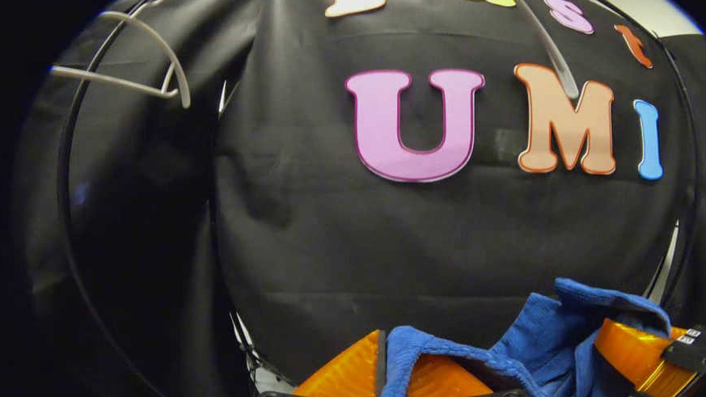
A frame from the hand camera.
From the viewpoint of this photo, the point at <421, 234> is 0.527 metres away.
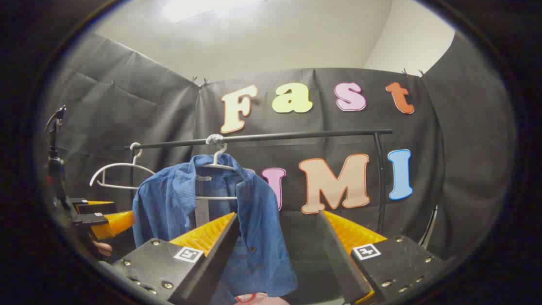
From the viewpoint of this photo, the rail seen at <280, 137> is 0.410 metres away.
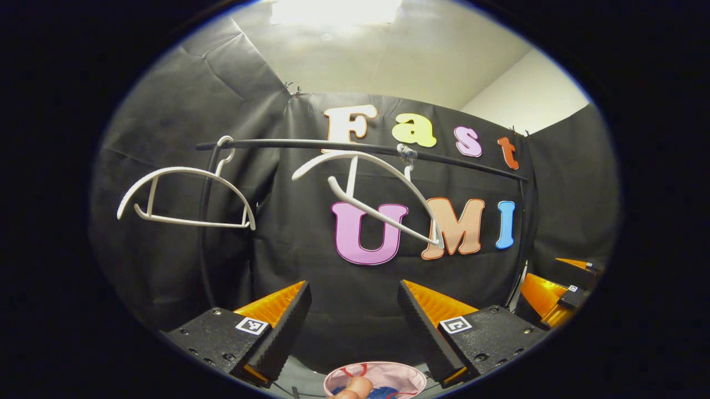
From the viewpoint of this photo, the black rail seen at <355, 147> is 0.292 metres away.
